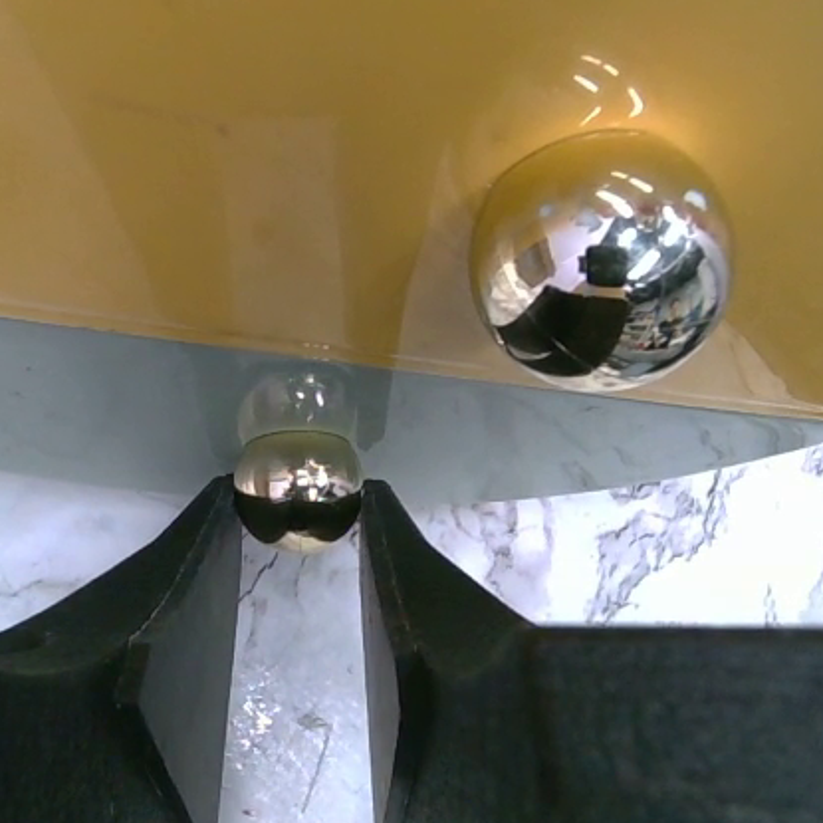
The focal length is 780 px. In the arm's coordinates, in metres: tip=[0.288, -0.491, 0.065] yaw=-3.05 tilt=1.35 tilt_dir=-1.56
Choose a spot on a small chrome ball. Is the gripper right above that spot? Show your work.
Small chrome ball: at (599, 252)
Spot straight below the gripper: (300, 498)
Gap right in the image: about -0.004 m
Gap up in the image: about -0.009 m, after correcting for the viewing angle (in raw pixels, the point is above the landing spot)
Image right, in the arm's axes = (cos(yaw), sin(yaw)) = (cos(-3.05), sin(-3.05)) = (-0.996, -0.091)
Image up, in the arm's axes = (-sin(yaw), cos(yaw)) = (0.091, -0.996)
Move = gap right * image right + gap up * image up = -0.004 * (-0.996, -0.091) + (-0.009) * (0.091, -0.996) = (0.003, 0.009) m
New position = tip + move = (0.288, -0.491) + (0.003, 0.009) = (0.291, -0.482) m
Length of the move = sqrt(0.003^2 + 0.009^2) = 0.009 m
Lined up (within 0.02 m)? 0.009 < 0.02, so yes
